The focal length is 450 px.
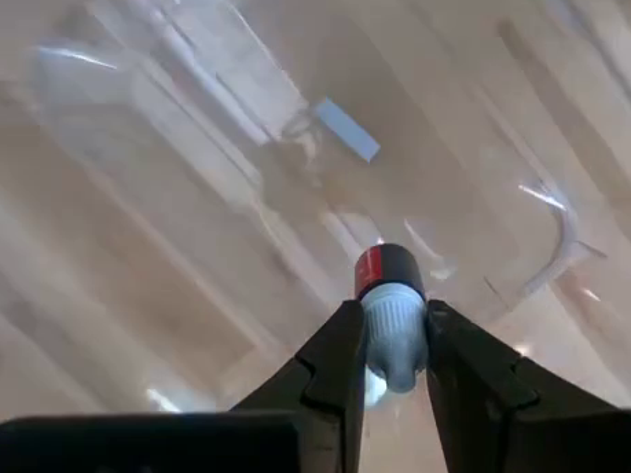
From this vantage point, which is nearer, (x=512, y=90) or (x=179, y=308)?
(x=512, y=90)

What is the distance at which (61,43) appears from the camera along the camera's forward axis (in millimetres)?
198

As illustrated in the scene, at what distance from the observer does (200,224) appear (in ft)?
0.702

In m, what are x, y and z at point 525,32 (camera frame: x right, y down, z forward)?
(0.087, -0.085, 0.177)

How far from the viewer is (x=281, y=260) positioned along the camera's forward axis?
21.5 cm

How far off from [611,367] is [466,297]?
86 mm

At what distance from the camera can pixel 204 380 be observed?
237 mm

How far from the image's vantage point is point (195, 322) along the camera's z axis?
8.99 inches

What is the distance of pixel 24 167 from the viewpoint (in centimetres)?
21.5

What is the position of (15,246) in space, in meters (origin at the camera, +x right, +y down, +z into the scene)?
(-0.143, 0.005, 0.226)

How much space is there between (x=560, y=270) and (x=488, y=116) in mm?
81

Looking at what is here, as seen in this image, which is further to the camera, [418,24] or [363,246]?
[363,246]

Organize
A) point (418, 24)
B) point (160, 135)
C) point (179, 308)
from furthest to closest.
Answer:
point (179, 308) → point (160, 135) → point (418, 24)

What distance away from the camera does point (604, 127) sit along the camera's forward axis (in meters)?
0.183

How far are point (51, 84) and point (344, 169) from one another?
13.2 centimetres

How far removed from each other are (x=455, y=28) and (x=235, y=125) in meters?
0.102

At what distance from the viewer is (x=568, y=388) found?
0.061 metres
